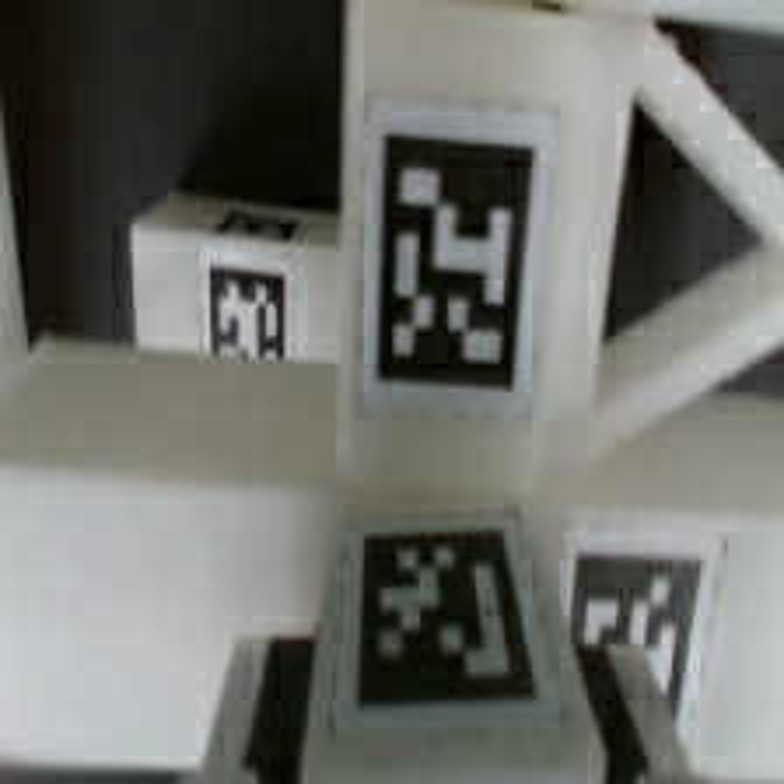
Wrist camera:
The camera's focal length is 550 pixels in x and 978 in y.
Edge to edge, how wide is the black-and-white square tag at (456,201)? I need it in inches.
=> Approx. 0.9 inches.
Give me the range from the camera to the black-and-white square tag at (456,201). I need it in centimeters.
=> Approx. 7.3 centimeters.
